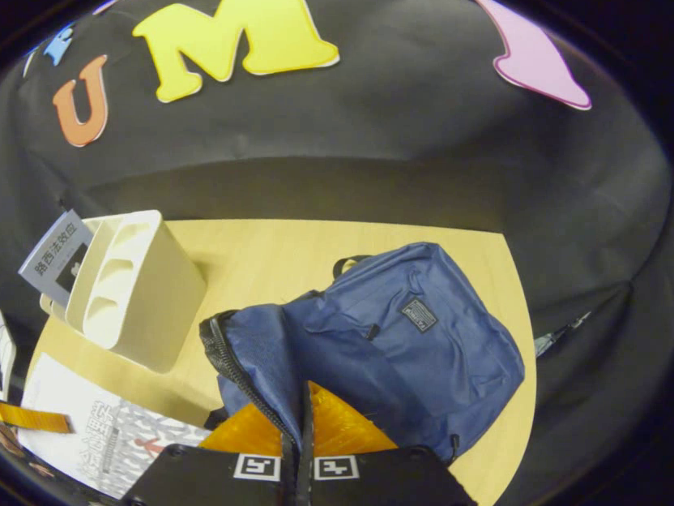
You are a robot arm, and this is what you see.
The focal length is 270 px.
Prompt: Give me the depth of the bookshelf seen at x=138, y=292.
(A) 13.5 cm
(B) 26.9 cm
(C) 6.8 cm
(D) 3.4 cm
Response: (B)

Prompt: The wooden table seen at x=283, y=259 — depth?
(A) 30.4 cm
(B) 20.1 cm
(C) 45.8 cm
(D) 13.3 cm
Response: (C)

Prompt: Give me the range from the camera to the point at x=241, y=87.
(A) 31.5 cm
(B) 20.4 cm
Response: (A)

Prompt: So how far away from us is the point at x=319, y=293 in this picture?
(A) 7.1 cm
(B) 33.6 cm
(C) 72.8 cm
(D) 15.5 cm
Response: (B)

Prompt: Could you tell me how far apart the point at x=394, y=407 and the bookshelf seen at x=138, y=292 really are?
(A) 35.9 cm
(B) 21.6 cm
(C) 99.3 cm
(D) 59.7 cm
Response: (A)

Prompt: For this image, determine the depth of the schoolbag seen at x=405, y=332.
(A) 29.5 cm
(B) 108.4 cm
(C) 70.2 cm
(D) 45.5 cm
Response: (A)

